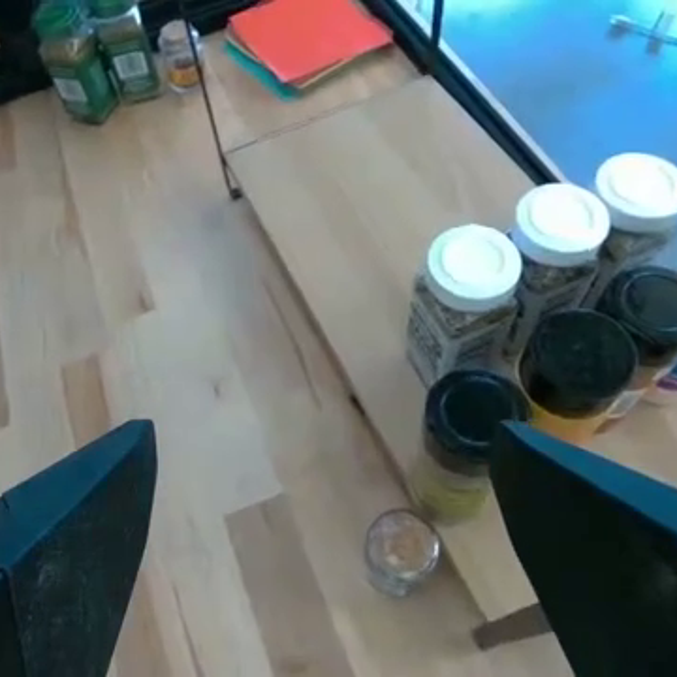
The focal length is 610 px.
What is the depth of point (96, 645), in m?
0.080
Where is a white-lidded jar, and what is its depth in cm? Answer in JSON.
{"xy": [561, 232], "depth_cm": 30.0}
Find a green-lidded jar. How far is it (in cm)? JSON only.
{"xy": [79, 46], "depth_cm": 55.9}
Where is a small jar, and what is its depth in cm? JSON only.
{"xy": [465, 284], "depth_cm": 29.2}
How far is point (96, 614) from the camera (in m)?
0.080
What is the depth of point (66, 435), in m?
0.446
